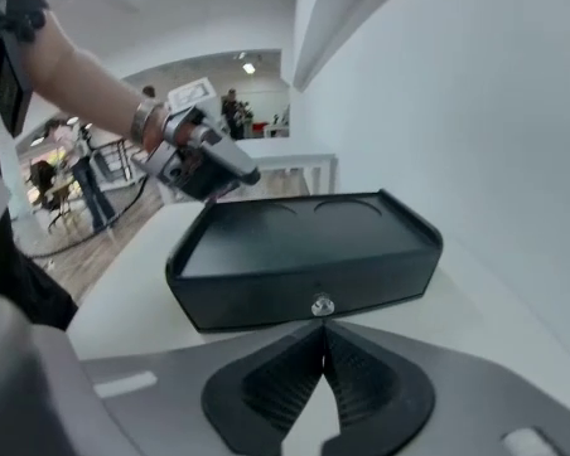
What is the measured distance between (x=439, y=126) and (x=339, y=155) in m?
0.64

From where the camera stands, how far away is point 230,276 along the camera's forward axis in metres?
0.14

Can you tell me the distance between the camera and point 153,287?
10.01 inches

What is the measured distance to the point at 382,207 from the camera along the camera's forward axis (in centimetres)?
21.6

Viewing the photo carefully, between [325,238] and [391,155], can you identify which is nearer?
[325,238]

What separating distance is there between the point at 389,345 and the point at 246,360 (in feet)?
0.19

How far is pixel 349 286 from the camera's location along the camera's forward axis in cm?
15.0

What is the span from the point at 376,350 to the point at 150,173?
287mm

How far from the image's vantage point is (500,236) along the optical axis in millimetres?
156

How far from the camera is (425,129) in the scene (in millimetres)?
290

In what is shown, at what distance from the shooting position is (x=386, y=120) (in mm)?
436

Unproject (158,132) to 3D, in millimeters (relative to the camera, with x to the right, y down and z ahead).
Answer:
(-163, -117, 212)

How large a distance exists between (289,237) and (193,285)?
0.300 feet

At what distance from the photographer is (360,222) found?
19.0 cm

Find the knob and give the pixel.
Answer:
(322,307)

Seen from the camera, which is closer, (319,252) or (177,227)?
(319,252)

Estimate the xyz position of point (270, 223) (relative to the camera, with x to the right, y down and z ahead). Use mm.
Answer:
(-15, -5, 203)
